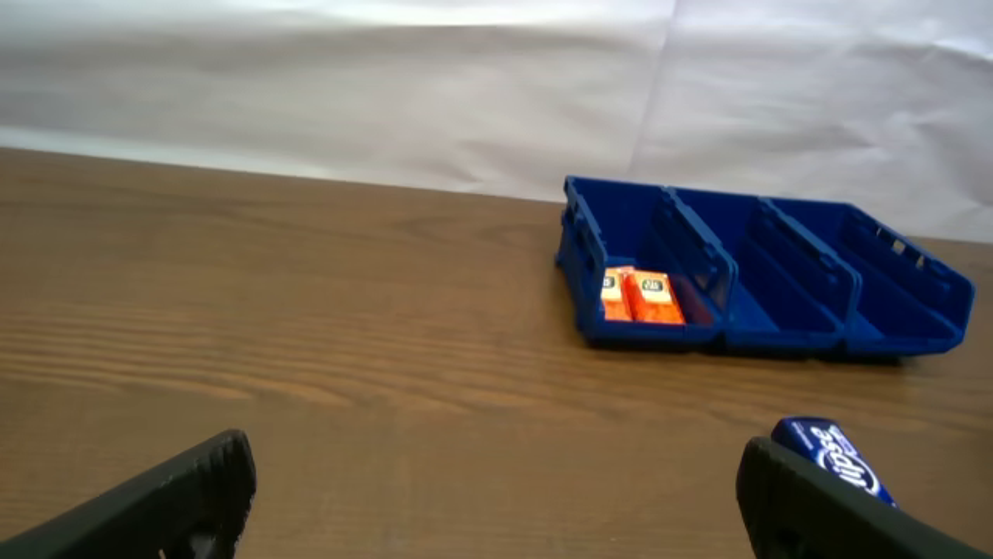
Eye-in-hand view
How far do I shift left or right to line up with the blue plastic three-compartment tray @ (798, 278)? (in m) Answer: 0.24 to the right
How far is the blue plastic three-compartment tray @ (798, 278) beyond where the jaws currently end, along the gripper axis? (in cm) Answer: 33
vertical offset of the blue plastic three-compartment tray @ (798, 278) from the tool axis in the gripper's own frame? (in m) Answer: 0.11 down
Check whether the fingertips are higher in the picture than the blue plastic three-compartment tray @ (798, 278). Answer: no
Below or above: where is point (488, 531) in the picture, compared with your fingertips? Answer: below
